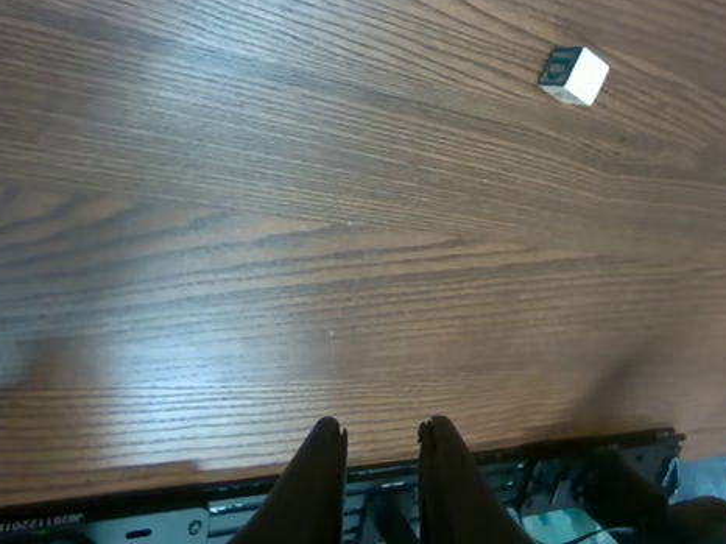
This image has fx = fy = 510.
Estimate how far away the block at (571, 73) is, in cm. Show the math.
Physical size ≈ 4.1 cm
Edge pixels: (548, 62), (600, 88)
Size in the image = sqrt((600 - 548)^2 + (88 - 62)^2) = 58 px
Depth = focal length * physical size / size in the image = 510 * 4.1 / 58 = 36.1 cm
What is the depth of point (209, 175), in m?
0.301
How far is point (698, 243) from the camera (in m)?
0.517
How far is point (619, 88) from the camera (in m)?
0.405
